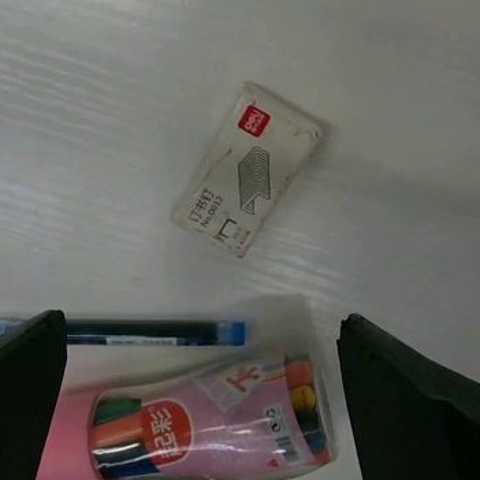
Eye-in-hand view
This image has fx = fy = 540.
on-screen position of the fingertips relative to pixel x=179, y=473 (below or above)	Above.
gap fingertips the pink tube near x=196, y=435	0.072 m.
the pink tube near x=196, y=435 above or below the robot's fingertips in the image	Below.
